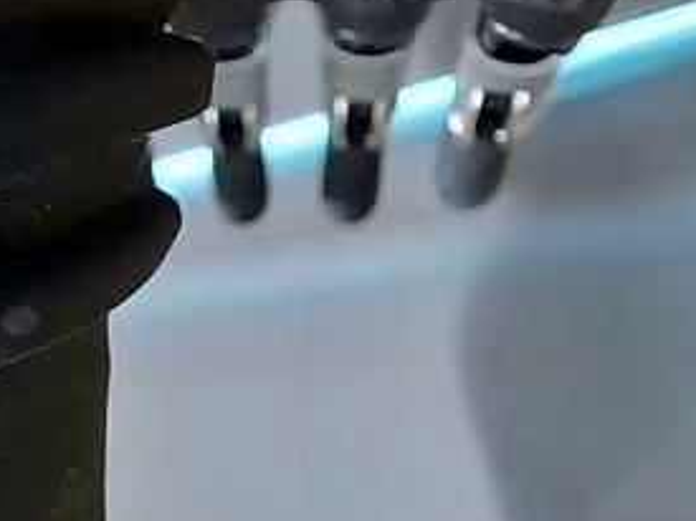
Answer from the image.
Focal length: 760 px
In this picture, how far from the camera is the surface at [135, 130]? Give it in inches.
2.6 in
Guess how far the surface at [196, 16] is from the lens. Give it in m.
0.109 m
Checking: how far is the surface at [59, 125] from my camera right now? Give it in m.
0.059 m
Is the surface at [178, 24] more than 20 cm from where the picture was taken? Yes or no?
no
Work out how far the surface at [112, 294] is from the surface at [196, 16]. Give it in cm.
5.1 cm
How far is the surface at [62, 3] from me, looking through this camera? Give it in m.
0.060 m
